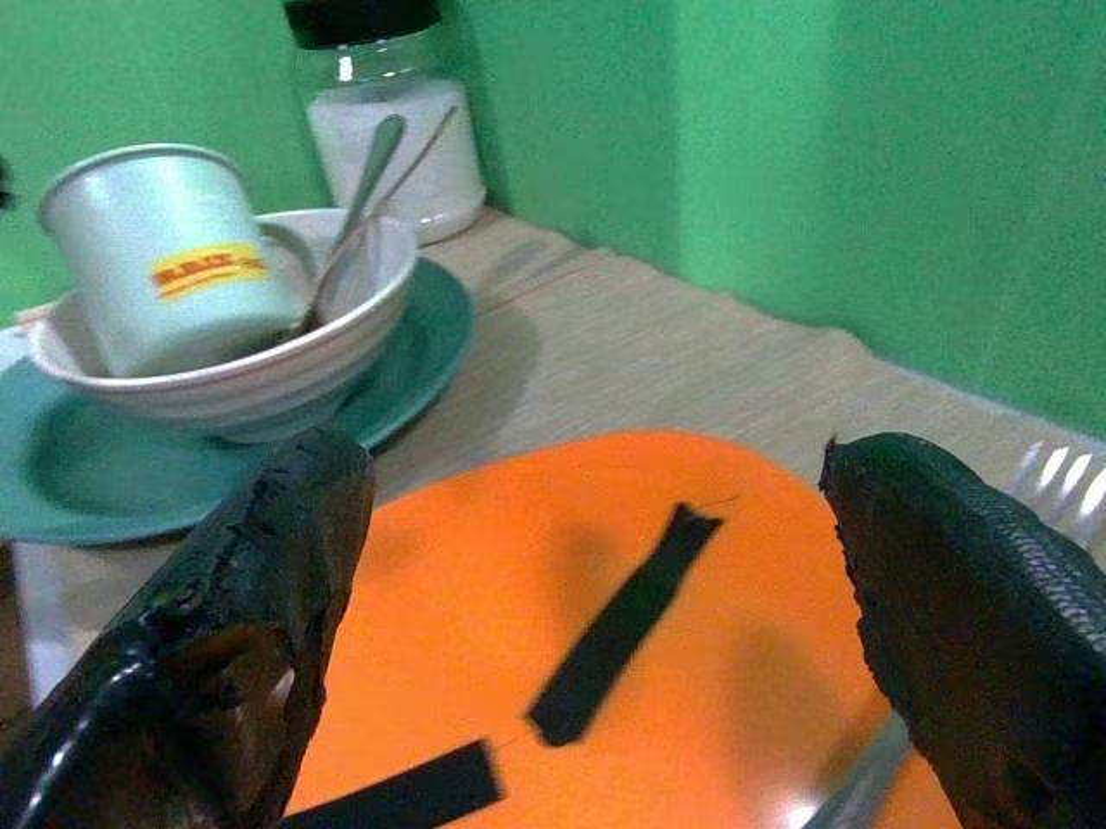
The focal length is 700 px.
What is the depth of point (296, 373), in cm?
24.2
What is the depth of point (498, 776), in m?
0.18
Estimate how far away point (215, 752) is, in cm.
6.1
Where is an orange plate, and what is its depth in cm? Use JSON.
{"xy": [743, 707], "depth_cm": 18.4}
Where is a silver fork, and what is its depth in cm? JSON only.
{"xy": [1058, 482], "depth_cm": 23.7}
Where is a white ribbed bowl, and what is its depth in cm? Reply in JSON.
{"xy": [282, 389], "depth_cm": 24.4}
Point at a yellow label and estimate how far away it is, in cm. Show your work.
Pixel: (225, 263)
Opposite edges: (153, 281), (259, 256)
Apparent size = sqrt((259 - 153)^2 + (281 - 256)^2) = 109 px
Physical size: about 4.0 cm
Depth = focal length * physical size / apparent size = 700 * 4.0 / 109 = 25.7 cm
